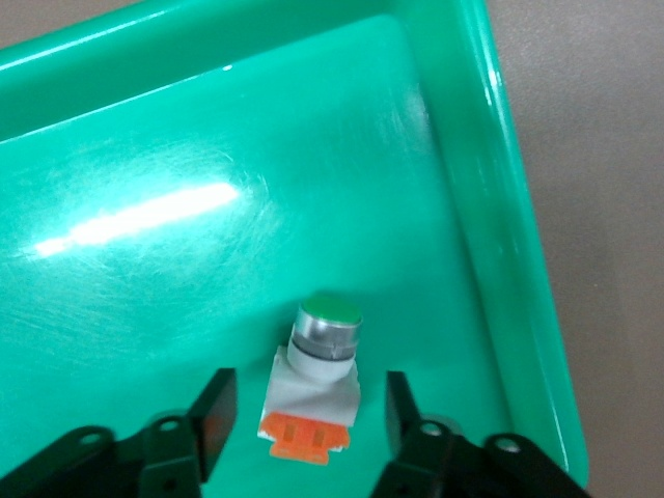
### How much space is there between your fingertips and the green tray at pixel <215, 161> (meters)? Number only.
0.11

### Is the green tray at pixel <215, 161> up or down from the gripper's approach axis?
up

